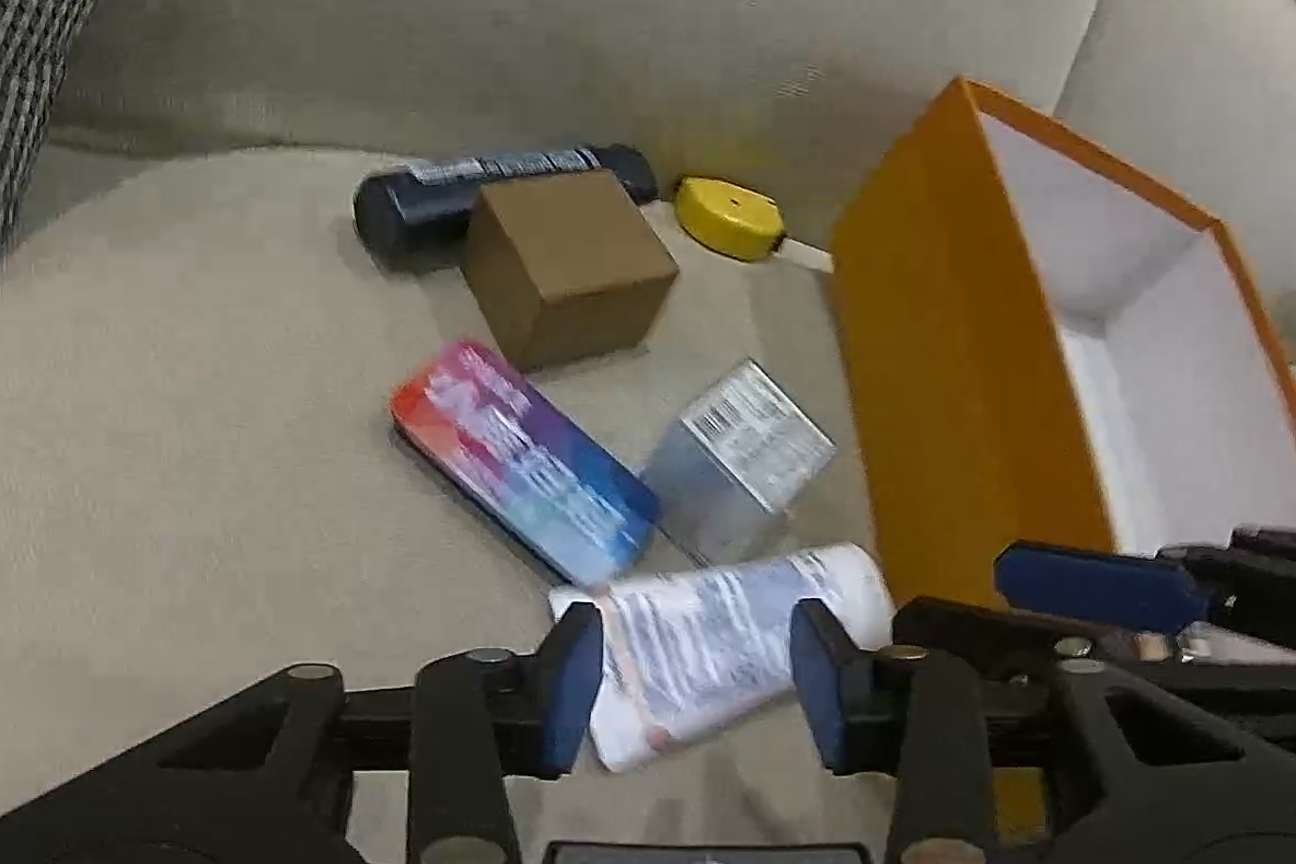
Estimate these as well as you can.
If the dark cylinder at (423, 206) were moved slightly leftward in the frame, would it get farther from the yellow tape measure in the image?
Answer: yes
In a horizontally flipped copy of this image, which side of the dark cylinder at (423, 206) would the yellow tape measure be on, right or left?
Answer: left
If this were one lens of a stereo pair, which would show the larger disparity between left and right images: the yellow tape measure or the white tube?
Answer: the white tube
